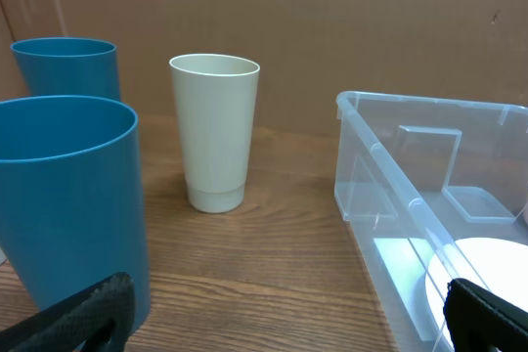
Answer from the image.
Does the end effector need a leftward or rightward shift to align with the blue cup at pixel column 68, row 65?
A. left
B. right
A
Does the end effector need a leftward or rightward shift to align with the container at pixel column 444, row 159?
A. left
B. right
B
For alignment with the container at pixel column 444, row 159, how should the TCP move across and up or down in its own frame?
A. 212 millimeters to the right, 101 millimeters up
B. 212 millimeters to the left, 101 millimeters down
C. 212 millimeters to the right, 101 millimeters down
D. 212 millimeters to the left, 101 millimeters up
C
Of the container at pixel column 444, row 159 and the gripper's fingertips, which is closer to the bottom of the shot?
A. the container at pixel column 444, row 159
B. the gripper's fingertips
B
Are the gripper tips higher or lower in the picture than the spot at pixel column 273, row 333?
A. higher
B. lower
A
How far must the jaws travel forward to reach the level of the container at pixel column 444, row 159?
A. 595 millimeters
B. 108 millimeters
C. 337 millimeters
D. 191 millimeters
C
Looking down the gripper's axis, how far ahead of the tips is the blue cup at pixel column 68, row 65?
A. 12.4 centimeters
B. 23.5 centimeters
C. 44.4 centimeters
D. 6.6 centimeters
B
